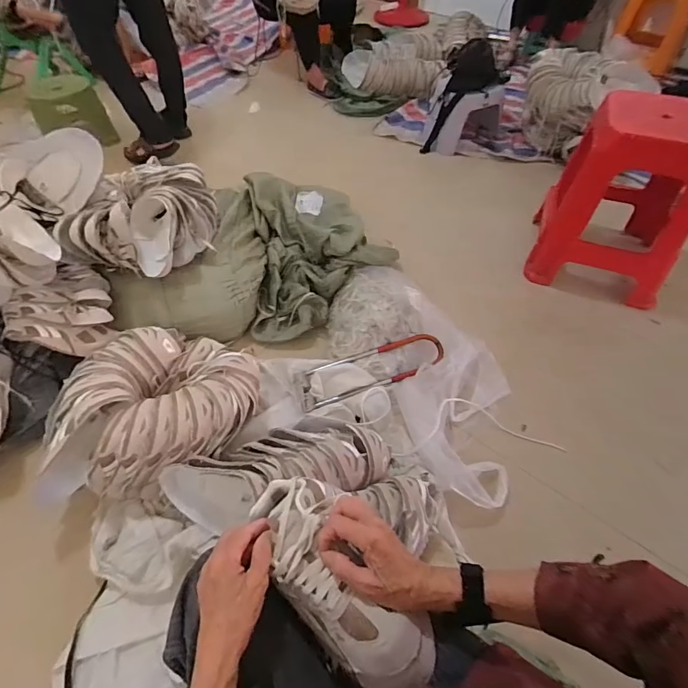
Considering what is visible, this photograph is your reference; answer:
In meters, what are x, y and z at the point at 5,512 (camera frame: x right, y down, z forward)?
(-0.682, 0.340, 0.889)

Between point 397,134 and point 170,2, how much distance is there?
1415mm

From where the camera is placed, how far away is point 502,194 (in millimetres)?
1561

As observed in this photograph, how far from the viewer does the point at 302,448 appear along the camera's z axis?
0.885 m

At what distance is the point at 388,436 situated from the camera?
1040 mm

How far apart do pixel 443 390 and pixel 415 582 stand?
67.2 centimetres

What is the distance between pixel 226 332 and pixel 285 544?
732mm

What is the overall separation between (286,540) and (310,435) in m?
0.438

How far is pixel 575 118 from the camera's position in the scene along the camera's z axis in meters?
1.435

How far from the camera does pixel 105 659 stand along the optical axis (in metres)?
0.761

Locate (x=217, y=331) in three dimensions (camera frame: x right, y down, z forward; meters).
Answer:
(-0.324, -0.033, 1.107)

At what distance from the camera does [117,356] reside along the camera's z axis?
0.984 m

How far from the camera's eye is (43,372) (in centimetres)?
103.3

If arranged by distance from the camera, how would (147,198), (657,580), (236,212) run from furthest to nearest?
1. (236,212)
2. (147,198)
3. (657,580)

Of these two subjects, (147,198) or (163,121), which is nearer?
(147,198)

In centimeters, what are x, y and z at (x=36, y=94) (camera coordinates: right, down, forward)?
(-111.3, -90.2, 155.7)

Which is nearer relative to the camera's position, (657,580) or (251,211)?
(657,580)

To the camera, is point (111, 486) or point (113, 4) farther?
point (113, 4)

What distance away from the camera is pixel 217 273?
3.808ft

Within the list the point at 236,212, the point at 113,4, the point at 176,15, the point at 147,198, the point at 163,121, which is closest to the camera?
the point at 147,198

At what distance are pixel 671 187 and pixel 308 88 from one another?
165.2 cm

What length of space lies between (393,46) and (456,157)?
32.21 inches

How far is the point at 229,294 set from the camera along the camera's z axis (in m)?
1.134
